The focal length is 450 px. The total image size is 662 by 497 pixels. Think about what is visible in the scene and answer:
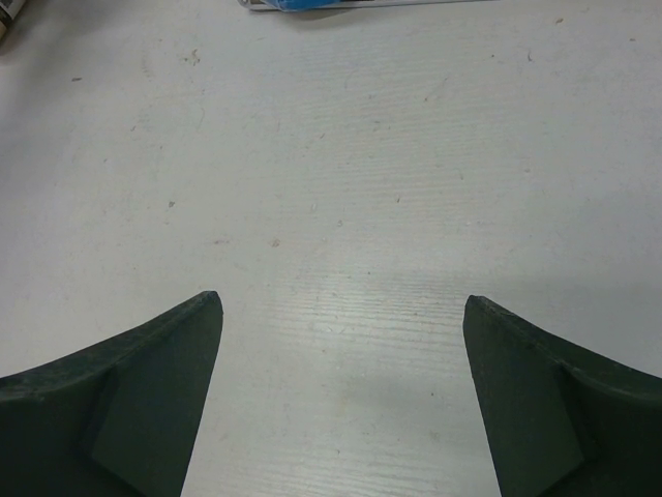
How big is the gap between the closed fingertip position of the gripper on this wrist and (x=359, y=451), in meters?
0.121

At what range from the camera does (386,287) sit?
25.2 cm

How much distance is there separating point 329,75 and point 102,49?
9.20 inches

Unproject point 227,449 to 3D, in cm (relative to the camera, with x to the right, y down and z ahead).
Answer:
(-5.9, 11.5, 25.8)

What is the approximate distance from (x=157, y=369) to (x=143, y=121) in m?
0.311

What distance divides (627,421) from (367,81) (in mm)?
273

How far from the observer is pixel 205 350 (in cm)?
13.4

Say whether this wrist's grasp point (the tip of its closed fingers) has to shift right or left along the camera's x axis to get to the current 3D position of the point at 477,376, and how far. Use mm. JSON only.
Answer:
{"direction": "right", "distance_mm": 41}

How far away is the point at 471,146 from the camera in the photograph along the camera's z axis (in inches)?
10.19

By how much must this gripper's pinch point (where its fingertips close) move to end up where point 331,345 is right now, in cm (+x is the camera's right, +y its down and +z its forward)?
(-0.3, 3.7, 10.5)

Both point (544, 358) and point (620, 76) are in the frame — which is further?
point (620, 76)

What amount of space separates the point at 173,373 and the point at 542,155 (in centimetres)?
22.0

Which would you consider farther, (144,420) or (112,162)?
(112,162)

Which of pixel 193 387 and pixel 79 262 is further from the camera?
pixel 79 262

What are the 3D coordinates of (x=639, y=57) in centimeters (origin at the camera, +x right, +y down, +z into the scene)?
(17.1, -10.6, 23.9)

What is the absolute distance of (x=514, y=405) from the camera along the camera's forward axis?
0.103 meters

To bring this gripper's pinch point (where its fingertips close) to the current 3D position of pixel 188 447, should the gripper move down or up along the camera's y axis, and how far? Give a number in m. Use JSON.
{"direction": "down", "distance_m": 0.036}

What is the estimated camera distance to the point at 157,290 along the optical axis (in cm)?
30.8

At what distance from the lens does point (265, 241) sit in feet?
0.949

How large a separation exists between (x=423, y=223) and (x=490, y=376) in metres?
0.145

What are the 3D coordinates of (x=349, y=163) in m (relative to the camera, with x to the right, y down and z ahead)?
(0.012, -0.054, 0.284)

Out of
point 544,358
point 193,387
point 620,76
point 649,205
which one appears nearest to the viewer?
point 544,358

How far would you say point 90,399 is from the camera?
0.247 ft

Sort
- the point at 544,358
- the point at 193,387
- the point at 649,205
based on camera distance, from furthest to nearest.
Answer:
1. the point at 649,205
2. the point at 193,387
3. the point at 544,358

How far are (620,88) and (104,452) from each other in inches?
11.12

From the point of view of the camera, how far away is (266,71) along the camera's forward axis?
332mm

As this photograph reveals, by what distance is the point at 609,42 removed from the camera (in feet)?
0.810
